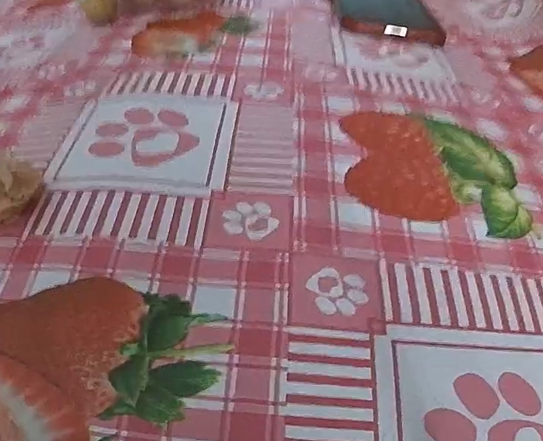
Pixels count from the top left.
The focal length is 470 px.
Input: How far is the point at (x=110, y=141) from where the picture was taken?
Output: 7.6 inches.
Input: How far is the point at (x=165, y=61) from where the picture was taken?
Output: 9.9 inches.
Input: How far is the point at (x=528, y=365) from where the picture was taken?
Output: 5.1 inches.
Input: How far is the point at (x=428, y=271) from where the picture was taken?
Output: 6.0 inches.
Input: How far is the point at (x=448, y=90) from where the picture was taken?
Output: 9.9 inches.
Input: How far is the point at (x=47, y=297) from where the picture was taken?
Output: 5.3 inches.
